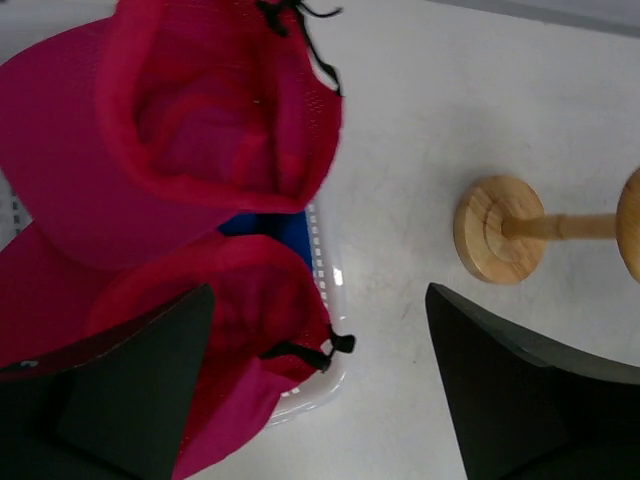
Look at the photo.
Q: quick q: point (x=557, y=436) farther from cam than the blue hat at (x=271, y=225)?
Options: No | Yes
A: No
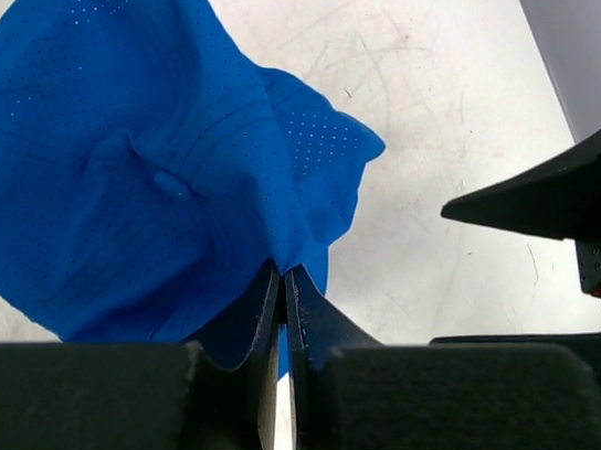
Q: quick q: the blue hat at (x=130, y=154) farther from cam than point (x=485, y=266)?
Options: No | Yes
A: No
